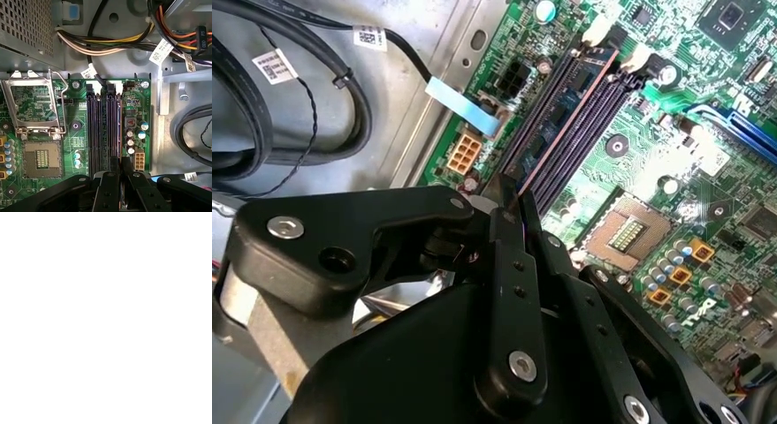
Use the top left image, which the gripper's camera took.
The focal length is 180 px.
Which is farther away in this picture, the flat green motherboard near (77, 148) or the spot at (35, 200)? The flat green motherboard near (77, 148) is the more distant one.
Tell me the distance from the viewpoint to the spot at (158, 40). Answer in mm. About 183 millimeters from the camera.
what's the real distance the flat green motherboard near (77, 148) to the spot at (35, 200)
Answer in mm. It's about 111 millimeters.
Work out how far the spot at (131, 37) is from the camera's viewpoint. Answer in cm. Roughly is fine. Its depth is about 18 centimeters.
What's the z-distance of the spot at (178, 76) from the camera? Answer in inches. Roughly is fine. 6 inches, roughly.
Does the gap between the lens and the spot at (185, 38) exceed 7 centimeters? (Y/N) Y.
